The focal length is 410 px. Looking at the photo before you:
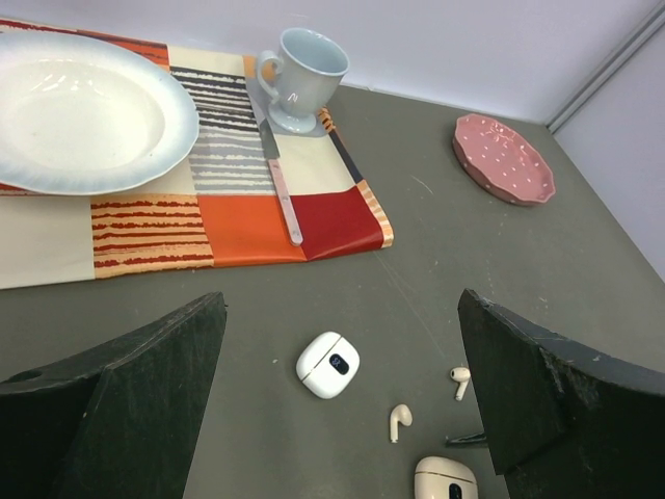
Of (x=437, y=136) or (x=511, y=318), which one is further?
(x=437, y=136)

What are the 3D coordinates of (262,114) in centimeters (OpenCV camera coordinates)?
(-9.4, -16.9, 50.7)

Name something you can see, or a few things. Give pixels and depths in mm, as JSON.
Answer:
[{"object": "knife", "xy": [278, 178], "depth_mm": 450}, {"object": "white case", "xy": [329, 364], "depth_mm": 331}, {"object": "cream case", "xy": [446, 481], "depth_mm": 314}]

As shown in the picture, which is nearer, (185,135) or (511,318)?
(511,318)

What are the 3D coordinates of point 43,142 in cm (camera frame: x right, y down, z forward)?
(-25.8, -9.4, 35.1)

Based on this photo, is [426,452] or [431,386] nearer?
[426,452]

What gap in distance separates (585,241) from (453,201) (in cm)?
25.7

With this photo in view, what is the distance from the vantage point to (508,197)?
2.013 ft

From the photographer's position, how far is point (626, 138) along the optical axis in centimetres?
78.5

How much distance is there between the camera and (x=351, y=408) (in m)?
0.343

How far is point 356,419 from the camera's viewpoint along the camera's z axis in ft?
1.110

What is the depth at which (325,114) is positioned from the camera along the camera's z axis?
550mm

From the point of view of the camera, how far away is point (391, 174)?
1.808 feet

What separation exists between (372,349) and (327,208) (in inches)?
6.43

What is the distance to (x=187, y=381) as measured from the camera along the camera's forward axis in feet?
0.378

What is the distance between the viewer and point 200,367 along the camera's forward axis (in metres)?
0.125

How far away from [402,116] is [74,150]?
464mm

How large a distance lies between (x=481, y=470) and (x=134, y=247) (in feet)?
1.174
